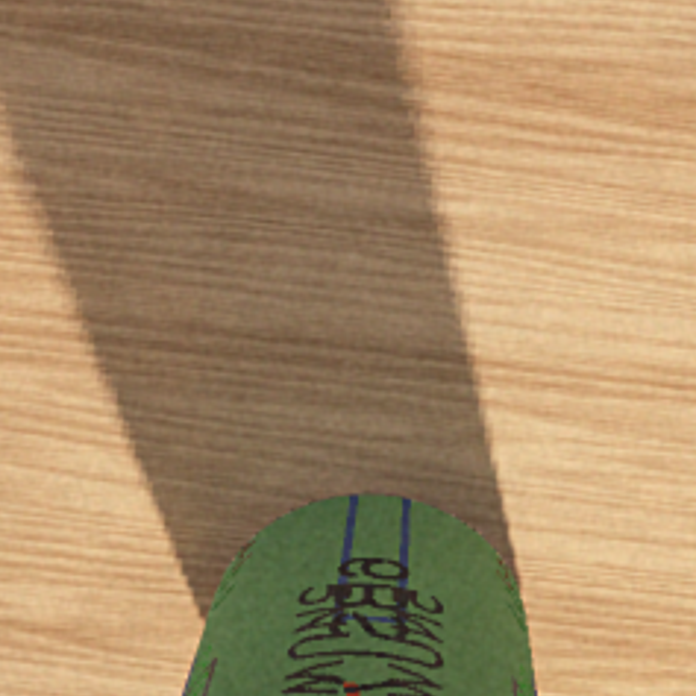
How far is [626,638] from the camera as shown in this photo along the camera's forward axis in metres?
0.25

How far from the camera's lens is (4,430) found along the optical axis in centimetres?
24.2

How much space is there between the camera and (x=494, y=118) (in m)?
0.21

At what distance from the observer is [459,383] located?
9.14 inches
